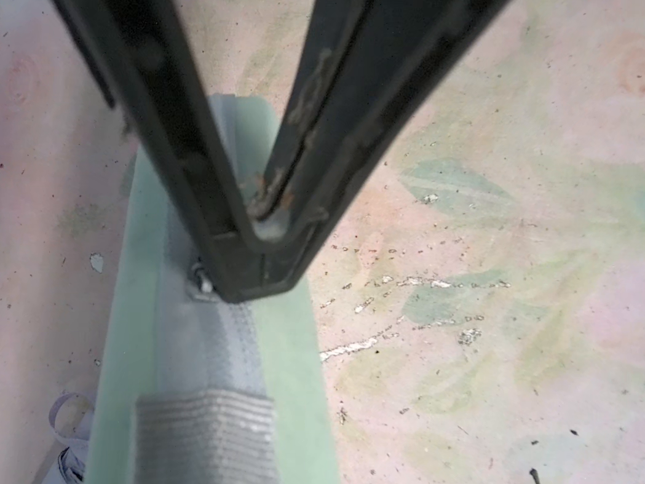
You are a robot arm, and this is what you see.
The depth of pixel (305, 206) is 78 mm.
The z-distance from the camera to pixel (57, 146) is 252 mm.
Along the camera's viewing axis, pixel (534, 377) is 221 mm out.
